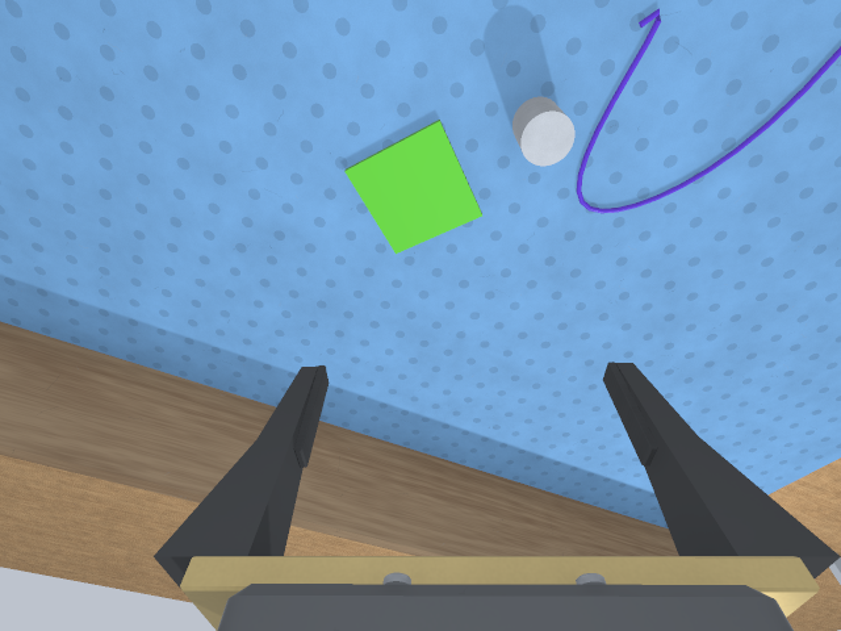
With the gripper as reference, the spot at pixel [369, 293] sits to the left.
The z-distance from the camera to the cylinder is 32.2 cm.
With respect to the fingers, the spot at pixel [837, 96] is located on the right.
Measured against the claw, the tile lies left.
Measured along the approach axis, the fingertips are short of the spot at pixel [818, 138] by 28.7 cm.
